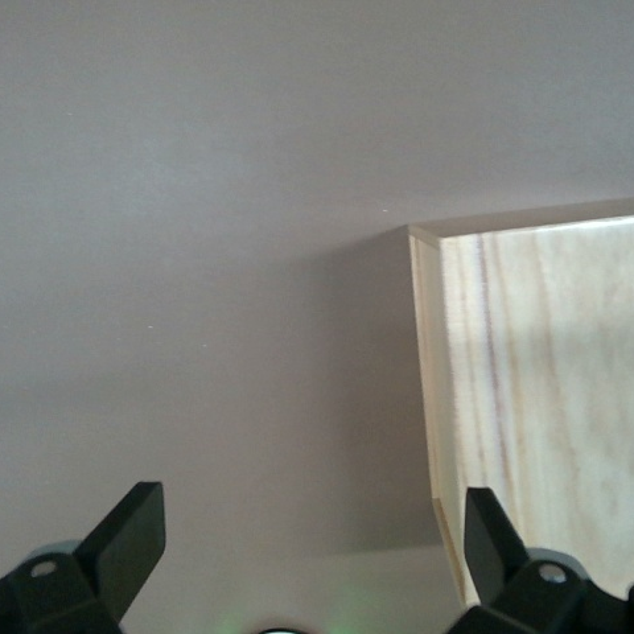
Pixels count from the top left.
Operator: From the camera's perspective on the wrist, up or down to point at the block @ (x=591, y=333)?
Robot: up
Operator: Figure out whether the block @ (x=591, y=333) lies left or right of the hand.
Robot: right
